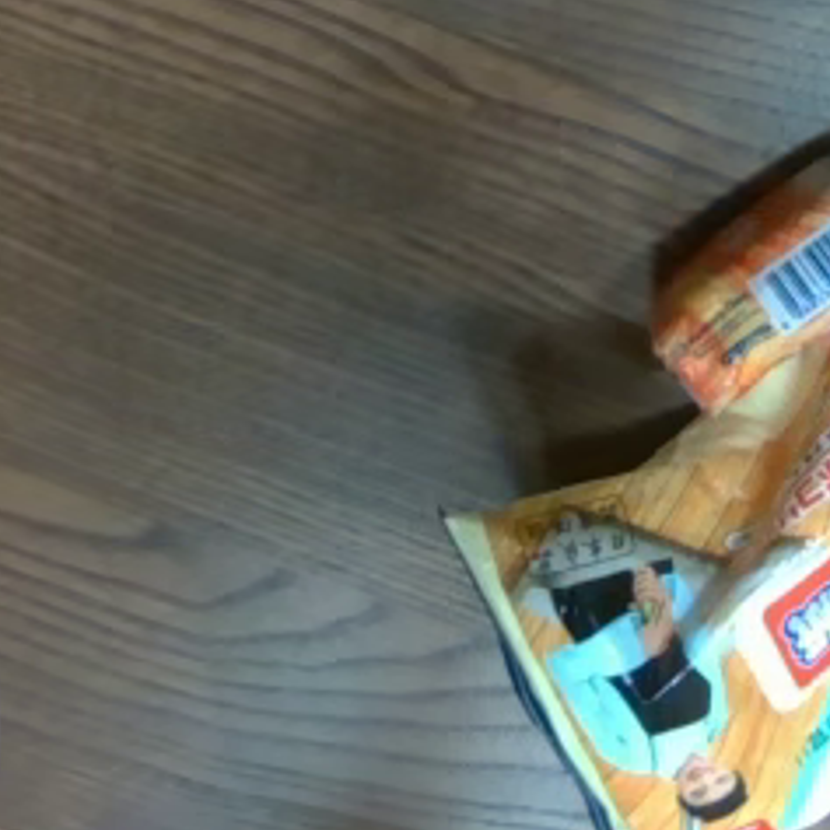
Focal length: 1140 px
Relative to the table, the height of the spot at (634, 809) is 5.0 centimeters.
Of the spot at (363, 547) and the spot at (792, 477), the spot at (792, 477) is higher.
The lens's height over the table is 30.5 centimeters.
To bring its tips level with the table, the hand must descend 21.8 centimeters.
